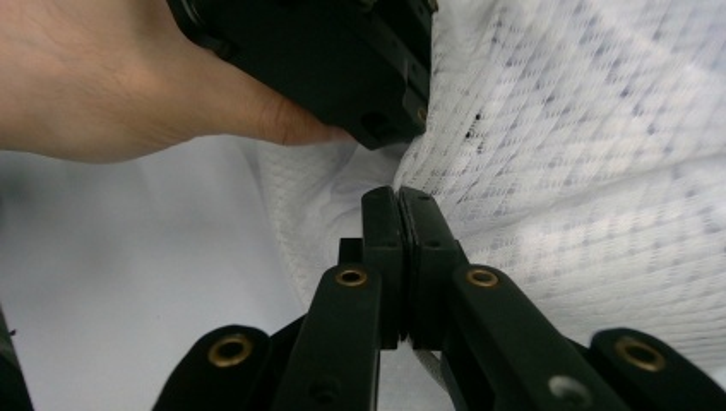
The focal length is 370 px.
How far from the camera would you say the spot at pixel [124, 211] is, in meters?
About 0.212 meters
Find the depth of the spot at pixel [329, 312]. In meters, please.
About 0.062 meters
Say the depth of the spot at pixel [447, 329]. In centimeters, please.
About 7.8 centimeters
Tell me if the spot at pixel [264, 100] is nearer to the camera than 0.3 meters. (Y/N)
Y
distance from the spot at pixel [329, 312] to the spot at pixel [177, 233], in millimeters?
About 179 millimeters
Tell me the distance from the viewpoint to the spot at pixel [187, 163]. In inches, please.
About 8.9 inches
